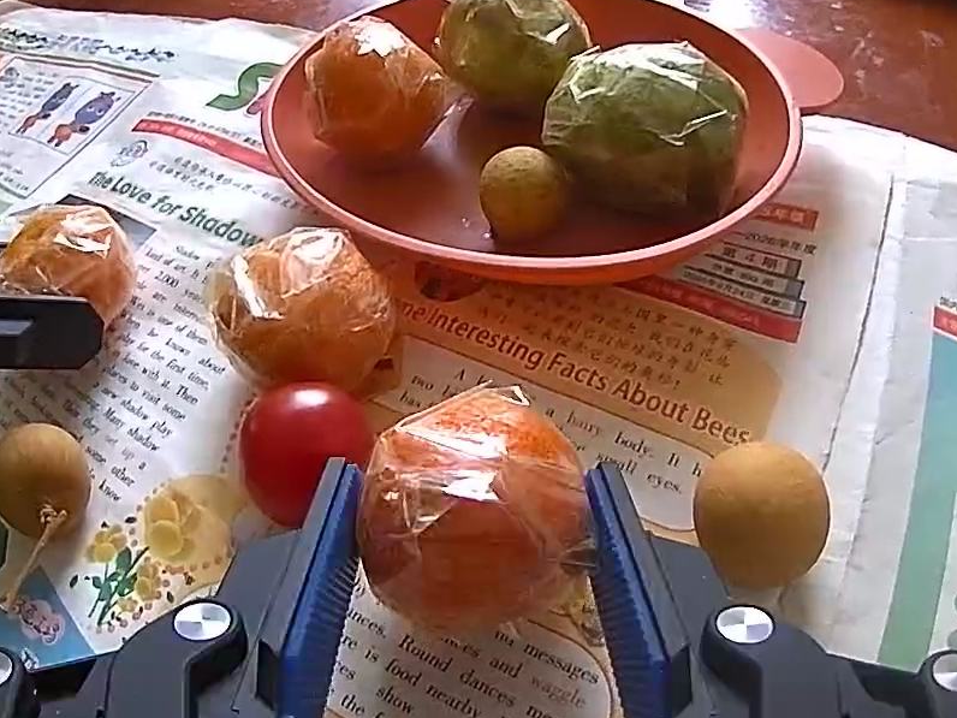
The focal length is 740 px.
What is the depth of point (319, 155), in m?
0.21
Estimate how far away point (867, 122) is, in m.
0.21
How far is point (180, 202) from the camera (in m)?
0.23
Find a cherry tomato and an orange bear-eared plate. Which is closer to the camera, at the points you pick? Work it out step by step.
Cherry tomato: at (296, 428), depth ≈ 13.7 cm
Orange bear-eared plate: at (416, 206), depth ≈ 20.2 cm
Compare the depths: 13.7 < 20.2
Closer: cherry tomato
